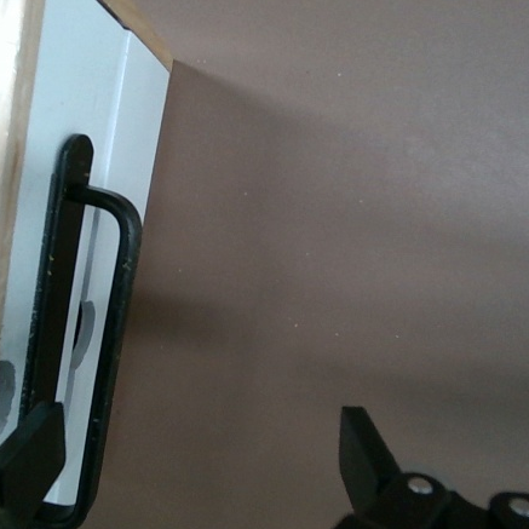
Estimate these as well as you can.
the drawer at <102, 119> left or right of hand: Left
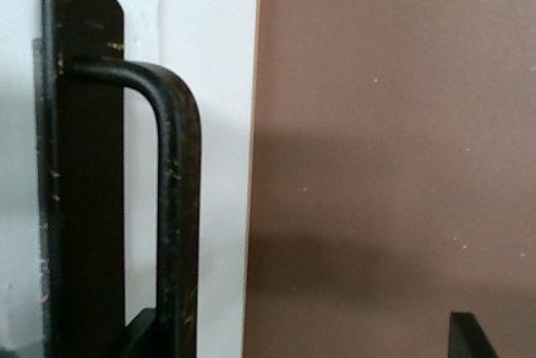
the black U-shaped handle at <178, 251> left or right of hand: Left
